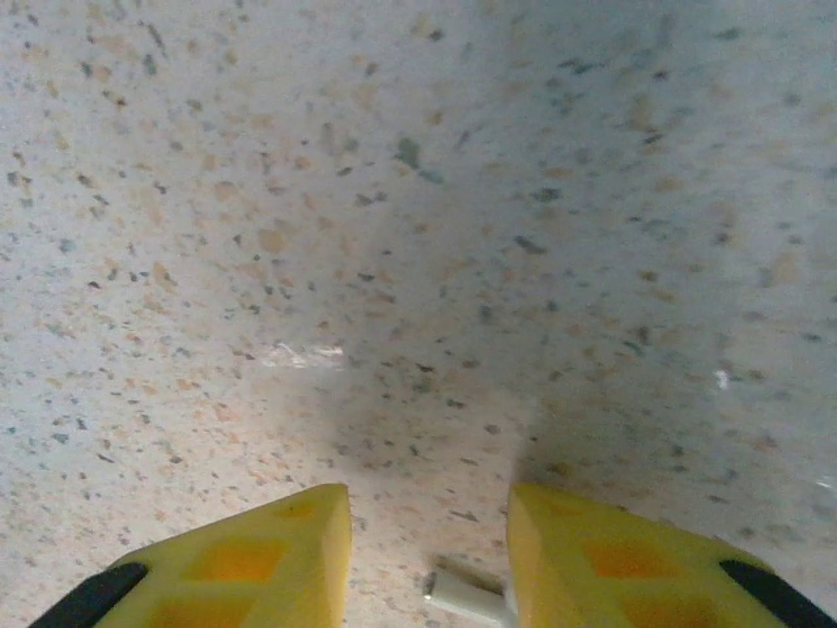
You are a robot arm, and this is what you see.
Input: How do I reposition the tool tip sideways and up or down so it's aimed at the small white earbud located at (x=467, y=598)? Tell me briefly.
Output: About 0.3 inches to the right and 1.2 inches down.
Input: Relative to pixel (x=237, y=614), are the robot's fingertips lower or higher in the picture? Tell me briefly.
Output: The robot's fingertips are higher in the picture.
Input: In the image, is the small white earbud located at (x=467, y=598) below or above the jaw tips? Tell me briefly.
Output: In the image, the small white earbud located at (x=467, y=598) is below the jaw tips.
